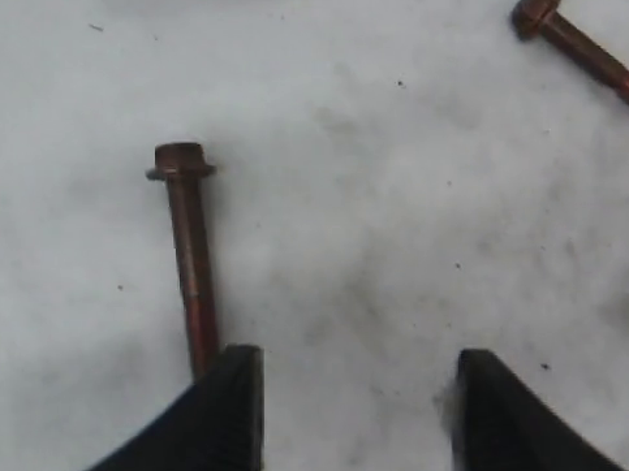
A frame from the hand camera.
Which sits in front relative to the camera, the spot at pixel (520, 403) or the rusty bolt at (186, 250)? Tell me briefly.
The spot at pixel (520, 403), I think.
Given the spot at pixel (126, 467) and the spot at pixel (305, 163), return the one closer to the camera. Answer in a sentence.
The nearer one is the spot at pixel (126, 467).
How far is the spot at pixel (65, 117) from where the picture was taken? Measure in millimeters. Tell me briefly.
Estimated at 200 millimetres.
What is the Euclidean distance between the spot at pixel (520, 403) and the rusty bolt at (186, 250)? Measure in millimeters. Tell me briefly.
roughly 122 millimetres
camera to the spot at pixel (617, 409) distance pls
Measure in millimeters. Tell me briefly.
Around 218 millimetres.
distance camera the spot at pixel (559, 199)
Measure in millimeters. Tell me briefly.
Looks like 222 millimetres.
